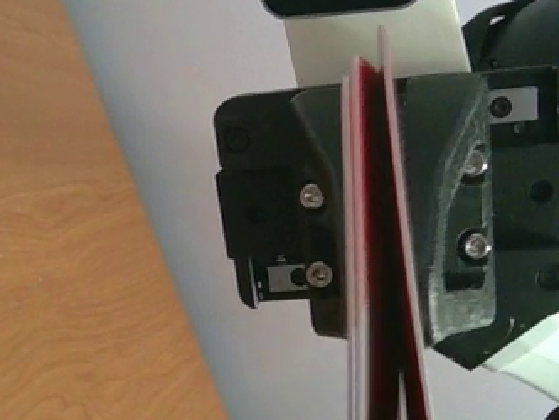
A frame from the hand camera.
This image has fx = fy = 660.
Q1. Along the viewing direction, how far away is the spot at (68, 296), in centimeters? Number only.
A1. 58

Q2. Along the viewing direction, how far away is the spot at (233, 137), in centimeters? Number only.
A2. 18

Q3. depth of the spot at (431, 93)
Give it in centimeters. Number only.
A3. 16

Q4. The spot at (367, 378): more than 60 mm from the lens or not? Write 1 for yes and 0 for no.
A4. 1

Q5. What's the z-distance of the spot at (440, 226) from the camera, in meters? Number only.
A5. 0.12

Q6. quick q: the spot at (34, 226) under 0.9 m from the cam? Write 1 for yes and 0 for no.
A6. 1

